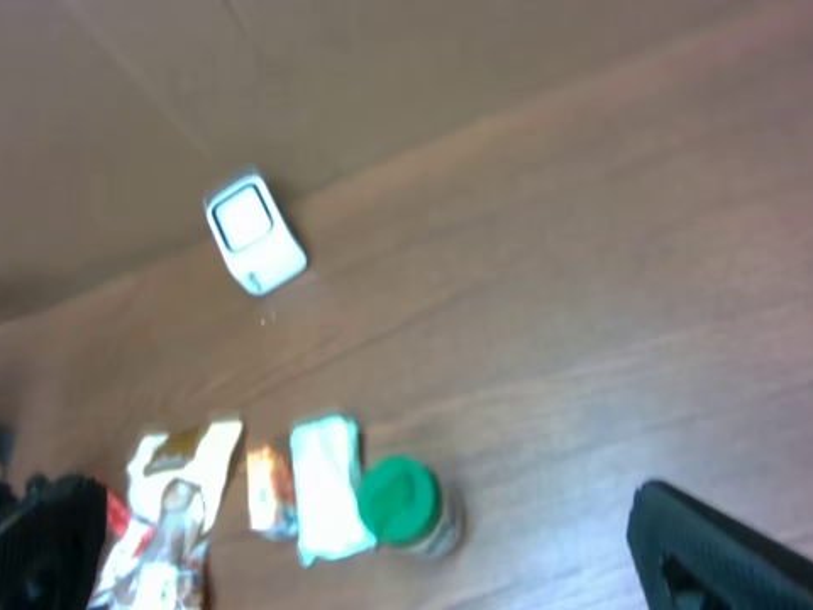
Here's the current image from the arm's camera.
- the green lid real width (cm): 6.4
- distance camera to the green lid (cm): 42.7
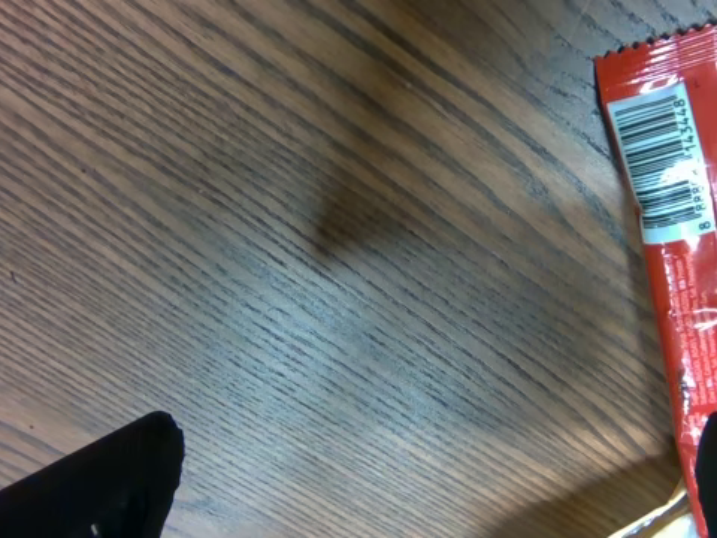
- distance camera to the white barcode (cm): 10.3
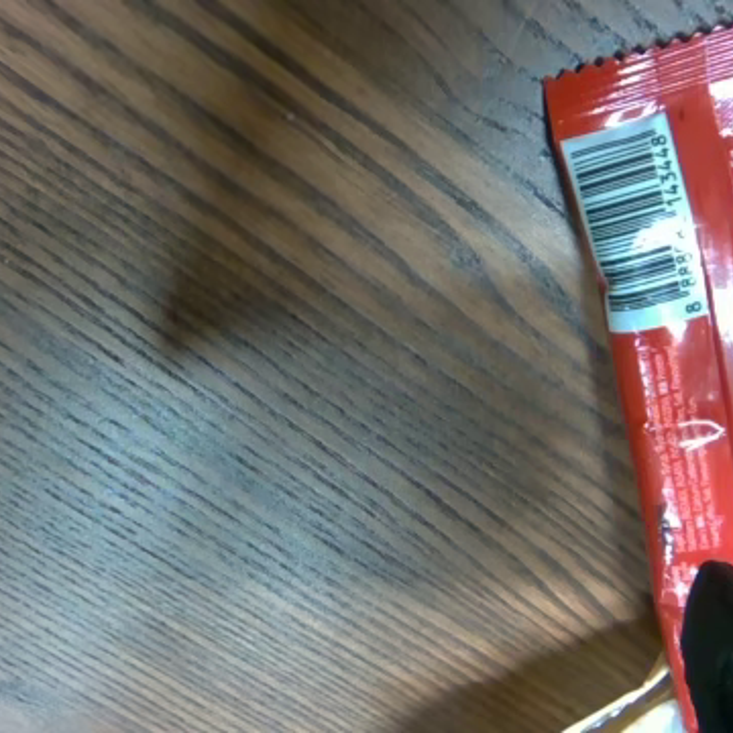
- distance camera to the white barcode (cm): 10.4
